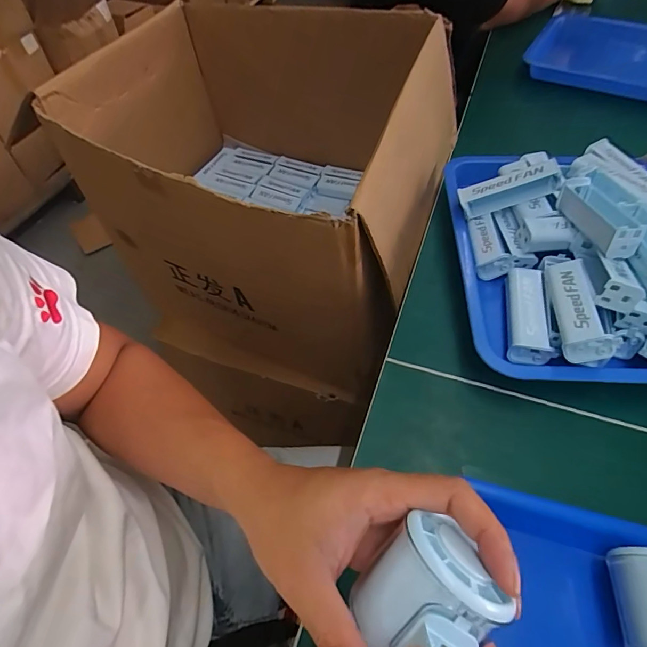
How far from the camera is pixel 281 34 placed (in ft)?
2.259

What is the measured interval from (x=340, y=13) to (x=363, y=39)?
0.048 metres

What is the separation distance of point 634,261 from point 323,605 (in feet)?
1.282

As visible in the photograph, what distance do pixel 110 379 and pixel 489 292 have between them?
38.6 centimetres

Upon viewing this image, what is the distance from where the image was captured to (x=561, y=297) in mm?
386

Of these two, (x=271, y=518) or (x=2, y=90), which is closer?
(x=271, y=518)

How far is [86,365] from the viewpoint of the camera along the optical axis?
31.2cm

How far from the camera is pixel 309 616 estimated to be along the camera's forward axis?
18.8 cm

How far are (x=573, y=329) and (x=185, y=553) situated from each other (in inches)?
15.29

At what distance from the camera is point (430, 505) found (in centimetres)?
20.6

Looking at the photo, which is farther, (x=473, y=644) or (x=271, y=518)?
(x=271, y=518)

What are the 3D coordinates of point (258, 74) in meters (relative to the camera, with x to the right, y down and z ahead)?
(-0.120, -0.457, 0.781)

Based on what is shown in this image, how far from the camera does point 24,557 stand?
21.8 centimetres

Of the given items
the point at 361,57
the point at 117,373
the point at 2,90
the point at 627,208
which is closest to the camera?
the point at 117,373

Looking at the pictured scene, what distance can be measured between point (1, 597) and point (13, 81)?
1.881 metres

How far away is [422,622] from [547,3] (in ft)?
3.744

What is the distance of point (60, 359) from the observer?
29.3cm

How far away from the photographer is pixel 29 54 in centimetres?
152.2

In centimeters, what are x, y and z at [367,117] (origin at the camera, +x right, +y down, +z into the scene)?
(8.1, -37.7, 77.7)

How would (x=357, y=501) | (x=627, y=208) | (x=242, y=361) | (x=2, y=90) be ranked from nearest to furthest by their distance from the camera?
(x=357, y=501), (x=627, y=208), (x=242, y=361), (x=2, y=90)

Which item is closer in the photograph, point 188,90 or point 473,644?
point 473,644

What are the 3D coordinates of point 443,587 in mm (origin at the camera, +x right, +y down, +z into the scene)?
(50, 110, 177)

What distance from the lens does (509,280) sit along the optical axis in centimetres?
44.6
